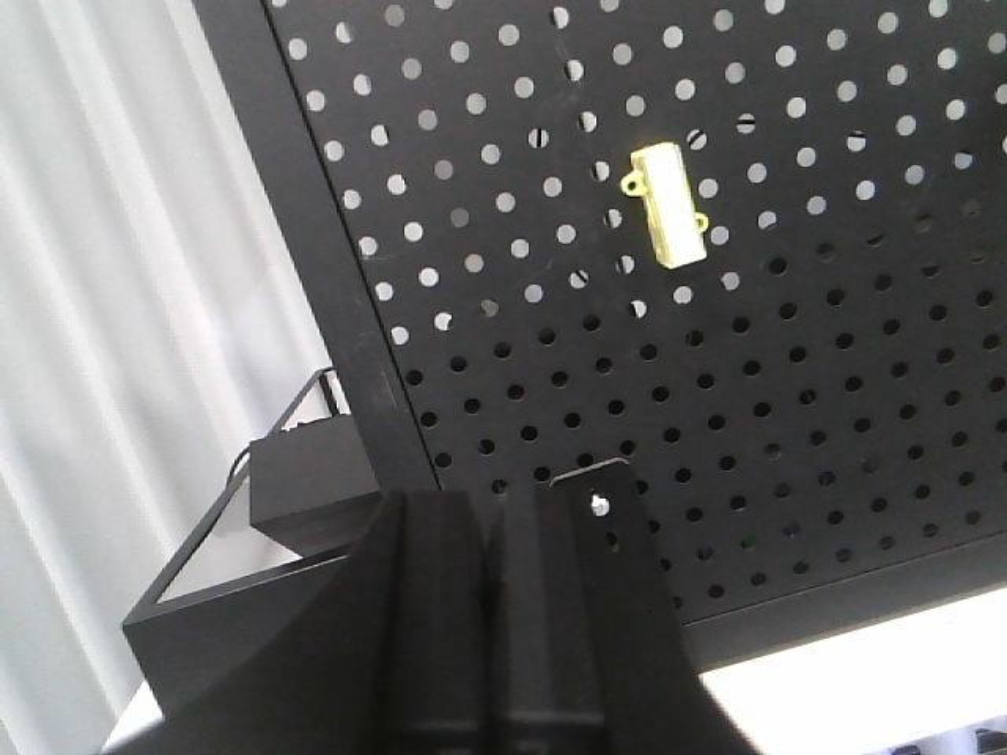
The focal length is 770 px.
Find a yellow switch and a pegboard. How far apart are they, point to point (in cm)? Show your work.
Yellow switch: pixel (658, 180), depth ≈ 23.5 cm
Pegboard: pixel (795, 389), depth ≈ 27.1 cm
Gap in the image plane ≈ 8.6 cm
Depth gap = 27.1 − 23.5 = 3.6 cm
Straight-line distance = √(gap in the image plane² + depth gap²) = √(8.6² + 3.6²) = 9.3 cm
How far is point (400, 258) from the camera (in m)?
0.253
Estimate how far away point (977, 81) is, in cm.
24.3
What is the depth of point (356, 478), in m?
0.323
